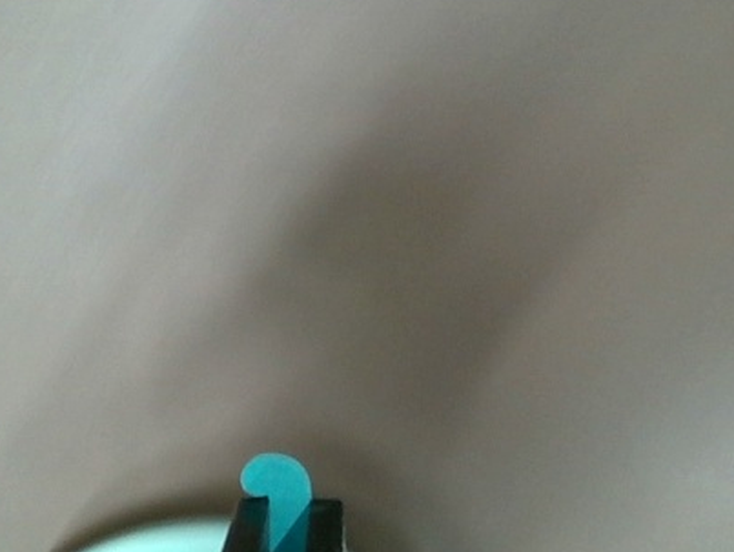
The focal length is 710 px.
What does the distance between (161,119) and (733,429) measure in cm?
26.9

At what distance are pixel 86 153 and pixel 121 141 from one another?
1.3cm

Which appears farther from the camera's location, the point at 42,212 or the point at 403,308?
the point at 403,308

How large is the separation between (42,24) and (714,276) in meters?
0.269

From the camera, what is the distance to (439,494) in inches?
11.84

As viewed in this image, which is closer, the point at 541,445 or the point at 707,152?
the point at 707,152

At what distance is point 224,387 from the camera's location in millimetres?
273

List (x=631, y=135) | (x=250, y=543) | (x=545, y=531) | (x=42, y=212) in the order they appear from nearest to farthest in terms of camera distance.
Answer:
(x=250, y=543), (x=42, y=212), (x=631, y=135), (x=545, y=531)

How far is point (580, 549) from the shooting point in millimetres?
319

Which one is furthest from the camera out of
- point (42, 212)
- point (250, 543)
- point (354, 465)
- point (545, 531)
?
point (545, 531)

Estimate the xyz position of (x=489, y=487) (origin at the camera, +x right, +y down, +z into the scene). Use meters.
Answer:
(0.052, 0.090, 0.303)

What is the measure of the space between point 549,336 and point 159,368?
15.4cm

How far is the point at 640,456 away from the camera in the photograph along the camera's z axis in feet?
1.016

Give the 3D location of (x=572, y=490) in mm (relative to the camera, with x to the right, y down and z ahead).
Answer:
(89, 93, 310)

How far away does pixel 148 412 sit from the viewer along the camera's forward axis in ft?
0.889

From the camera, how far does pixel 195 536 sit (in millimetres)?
259

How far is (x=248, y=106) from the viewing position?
0.803ft

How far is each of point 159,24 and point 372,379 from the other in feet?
0.501

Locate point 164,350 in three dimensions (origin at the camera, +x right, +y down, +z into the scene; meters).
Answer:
(-0.077, 0.028, 0.265)

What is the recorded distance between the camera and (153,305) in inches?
10.22

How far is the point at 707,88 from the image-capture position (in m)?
0.268

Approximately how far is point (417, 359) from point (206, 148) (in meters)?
0.115

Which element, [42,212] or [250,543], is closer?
[250,543]
